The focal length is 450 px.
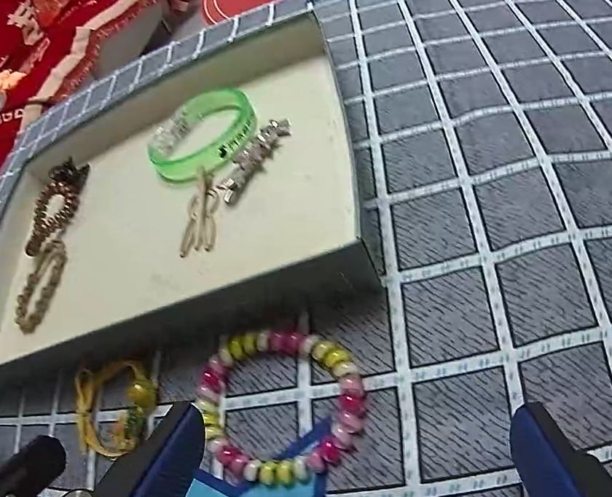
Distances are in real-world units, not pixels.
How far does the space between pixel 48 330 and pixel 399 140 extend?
0.240 metres

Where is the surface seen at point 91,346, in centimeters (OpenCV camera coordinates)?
(-10.4, 4.4, 19.4)

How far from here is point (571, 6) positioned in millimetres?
250

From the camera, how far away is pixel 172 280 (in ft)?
0.745

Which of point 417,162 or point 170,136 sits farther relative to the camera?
point 170,136

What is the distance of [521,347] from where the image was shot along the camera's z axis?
146 mm

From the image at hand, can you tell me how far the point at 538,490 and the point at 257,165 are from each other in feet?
0.703

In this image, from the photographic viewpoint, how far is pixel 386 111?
0.243m

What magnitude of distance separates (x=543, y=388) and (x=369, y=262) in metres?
0.078

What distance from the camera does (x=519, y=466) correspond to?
94mm

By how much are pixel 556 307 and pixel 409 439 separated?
73 mm

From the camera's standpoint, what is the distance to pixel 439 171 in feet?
0.669

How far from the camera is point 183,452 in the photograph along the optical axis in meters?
0.095

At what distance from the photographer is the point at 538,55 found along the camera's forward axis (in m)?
0.230

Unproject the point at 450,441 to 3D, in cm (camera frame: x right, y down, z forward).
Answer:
(4.9, 6.5, 13.7)

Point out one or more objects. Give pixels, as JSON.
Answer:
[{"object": "bead bracelet", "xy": [282, 405]}]

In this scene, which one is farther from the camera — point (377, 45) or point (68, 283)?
point (377, 45)

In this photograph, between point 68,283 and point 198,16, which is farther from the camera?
point 198,16
